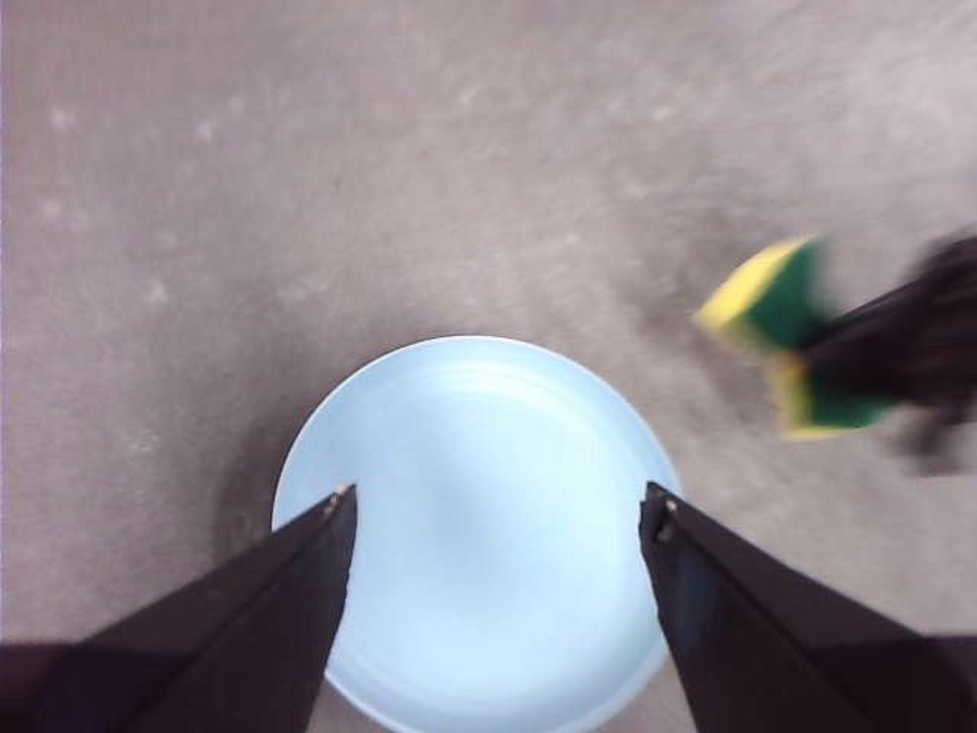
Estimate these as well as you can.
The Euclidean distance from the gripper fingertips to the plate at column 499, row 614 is 8.6 inches.
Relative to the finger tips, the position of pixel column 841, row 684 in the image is lower.
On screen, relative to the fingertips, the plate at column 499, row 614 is lower.
